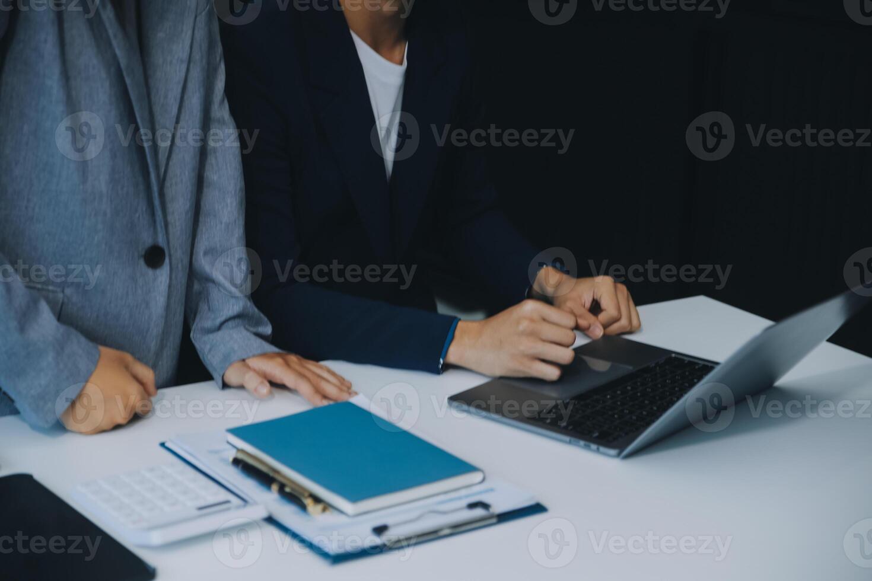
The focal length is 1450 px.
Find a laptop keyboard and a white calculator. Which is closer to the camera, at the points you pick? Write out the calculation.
Laptop keyboard: at (625, 401), depth ~ 149.9 cm
White calculator: at (163, 504), depth ~ 121.5 cm
Compare the depths: 121.5 < 149.9
Closer: white calculator
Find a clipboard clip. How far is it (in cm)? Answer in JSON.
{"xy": [439, 530], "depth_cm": 121.7}
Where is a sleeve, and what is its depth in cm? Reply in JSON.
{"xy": [222, 240], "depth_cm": 169.5}
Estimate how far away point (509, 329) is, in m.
1.600
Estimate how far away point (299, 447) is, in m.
1.298
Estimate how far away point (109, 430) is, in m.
1.411
